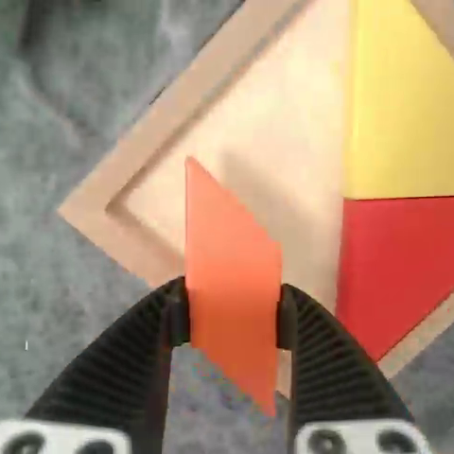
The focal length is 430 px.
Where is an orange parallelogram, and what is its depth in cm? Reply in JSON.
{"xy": [230, 274], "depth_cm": 12.0}
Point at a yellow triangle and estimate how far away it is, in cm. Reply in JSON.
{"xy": [417, 124], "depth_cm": 12.9}
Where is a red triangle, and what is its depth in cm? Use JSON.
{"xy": [408, 256], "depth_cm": 14.0}
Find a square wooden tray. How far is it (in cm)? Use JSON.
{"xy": [96, 202], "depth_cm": 12.4}
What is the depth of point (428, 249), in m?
0.140
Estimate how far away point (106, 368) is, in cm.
8.9
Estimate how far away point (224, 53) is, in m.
0.119
